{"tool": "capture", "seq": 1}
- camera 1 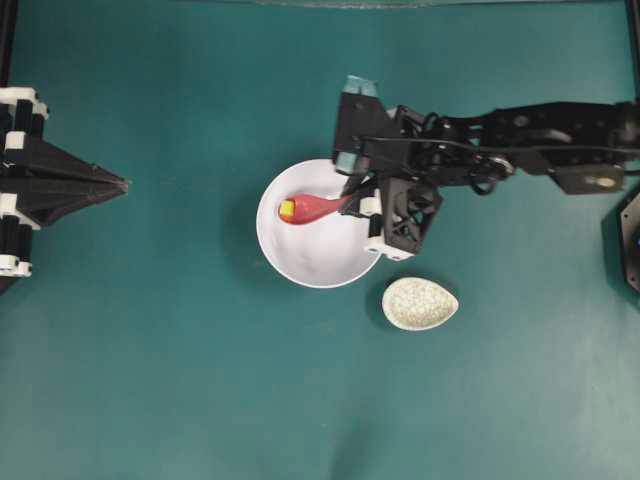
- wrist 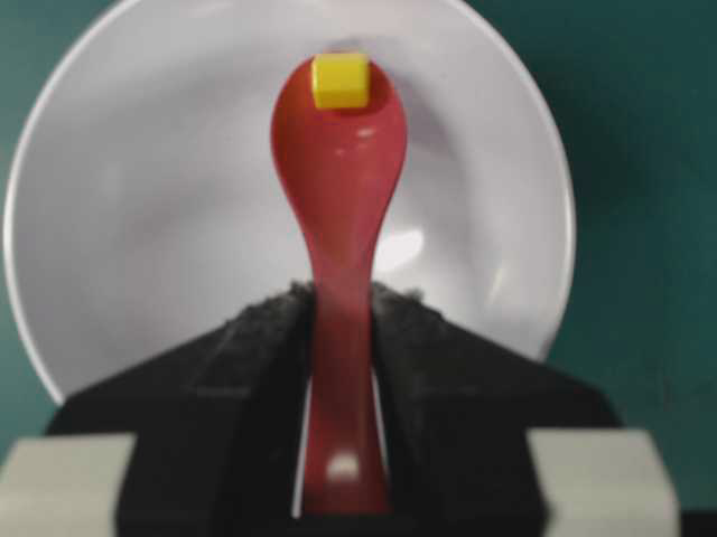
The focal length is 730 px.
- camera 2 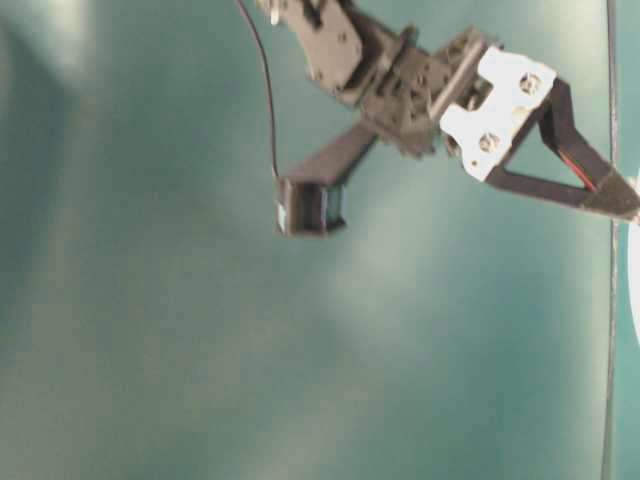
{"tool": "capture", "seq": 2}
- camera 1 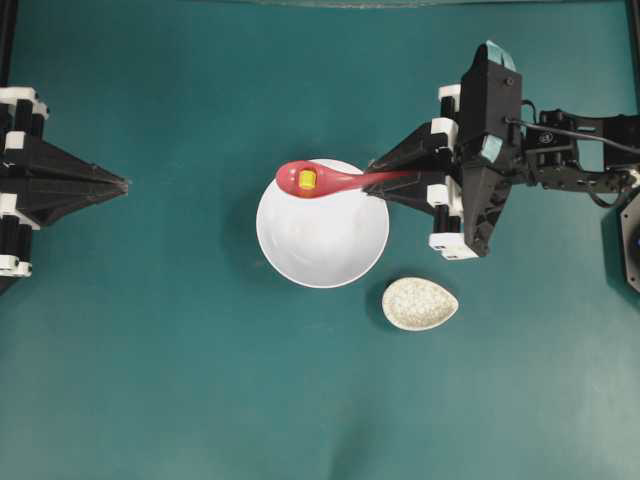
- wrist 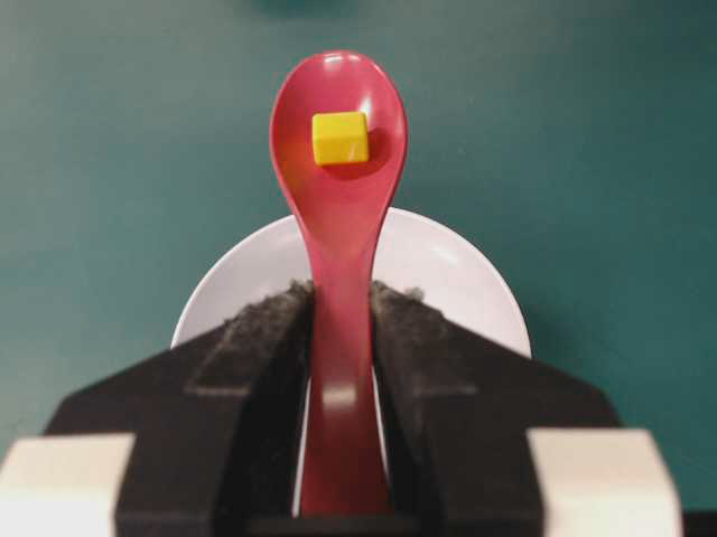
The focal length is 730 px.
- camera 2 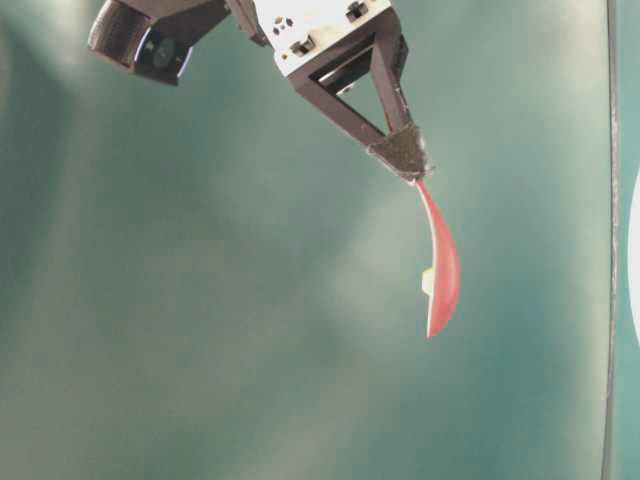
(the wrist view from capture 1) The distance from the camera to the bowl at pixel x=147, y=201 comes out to 23.1 centimetres.
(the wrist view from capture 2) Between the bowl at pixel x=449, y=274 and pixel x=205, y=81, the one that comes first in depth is the bowl at pixel x=449, y=274.
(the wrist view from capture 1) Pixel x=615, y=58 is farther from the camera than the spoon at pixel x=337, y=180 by 8.1 centimetres.
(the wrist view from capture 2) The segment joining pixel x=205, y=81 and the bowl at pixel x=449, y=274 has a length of 24.1 centimetres.
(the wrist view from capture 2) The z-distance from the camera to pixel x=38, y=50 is 50.9 centimetres.
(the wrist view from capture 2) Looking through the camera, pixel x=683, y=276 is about 38.5 centimetres away.
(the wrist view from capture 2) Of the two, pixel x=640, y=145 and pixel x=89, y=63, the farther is pixel x=89, y=63.
